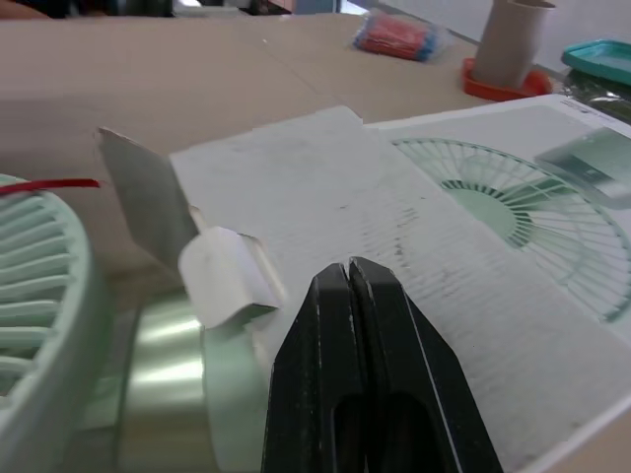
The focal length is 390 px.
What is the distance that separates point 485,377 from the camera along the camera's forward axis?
0.309 ft

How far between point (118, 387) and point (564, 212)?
196 mm

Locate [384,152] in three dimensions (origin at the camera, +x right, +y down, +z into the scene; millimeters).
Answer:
(30, -39, 169)

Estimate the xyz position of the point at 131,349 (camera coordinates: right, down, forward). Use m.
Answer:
(-0.084, 0.050, 0.177)

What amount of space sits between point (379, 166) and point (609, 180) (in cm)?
10.5

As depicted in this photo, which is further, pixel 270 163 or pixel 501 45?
pixel 501 45

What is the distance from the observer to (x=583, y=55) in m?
0.399

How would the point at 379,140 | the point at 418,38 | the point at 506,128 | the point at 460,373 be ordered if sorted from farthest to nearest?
the point at 418,38 → the point at 506,128 → the point at 379,140 → the point at 460,373

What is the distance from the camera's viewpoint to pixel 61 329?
0.314 feet

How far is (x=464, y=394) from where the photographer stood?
60 millimetres

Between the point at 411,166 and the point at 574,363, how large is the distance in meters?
0.096

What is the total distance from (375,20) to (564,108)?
1.354ft

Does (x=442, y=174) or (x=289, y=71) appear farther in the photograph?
(x=289, y=71)

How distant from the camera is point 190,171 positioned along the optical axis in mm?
150

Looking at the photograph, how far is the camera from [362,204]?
0.145 metres

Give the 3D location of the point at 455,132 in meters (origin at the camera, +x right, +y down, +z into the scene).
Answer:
(0.072, -0.056, 0.197)

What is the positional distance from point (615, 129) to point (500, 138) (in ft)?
0.250

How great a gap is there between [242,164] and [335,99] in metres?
0.297

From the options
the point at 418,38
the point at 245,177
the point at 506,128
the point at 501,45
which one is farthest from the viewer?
the point at 418,38

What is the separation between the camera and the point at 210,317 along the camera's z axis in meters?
0.103

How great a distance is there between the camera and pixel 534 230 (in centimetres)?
14.0

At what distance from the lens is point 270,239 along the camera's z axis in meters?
0.126

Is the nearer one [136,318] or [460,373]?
[460,373]
